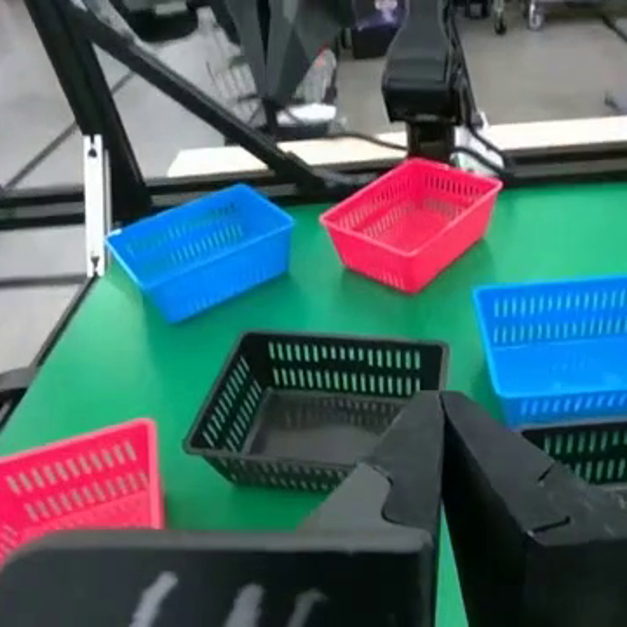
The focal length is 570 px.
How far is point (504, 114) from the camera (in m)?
2.85
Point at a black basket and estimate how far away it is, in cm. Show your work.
Location: (312, 392)
Edges: (309, 490), (321, 334)
Apparent size = √((321 − 309)² + (490 − 334)²) = 156 px
Real size ≈ 10.9 cm
Distance = focal length × real size ÷ apparent size = 570 × 10.9 ÷ 156 = 39.8 cm
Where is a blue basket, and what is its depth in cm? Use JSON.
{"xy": [601, 349], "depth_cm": 43.6}
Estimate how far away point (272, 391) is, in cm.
43.3
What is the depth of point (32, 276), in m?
2.23
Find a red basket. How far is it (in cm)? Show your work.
Location: (408, 223)
Edges: (347, 267), (485, 178)
Apparent size = √((485 − 347)² + (267 − 178)²) = 164 px
Real size ≈ 16.1 cm
Distance = focal length × real size ÷ apparent size = 570 × 16.1 ÷ 164 = 56.0 cm
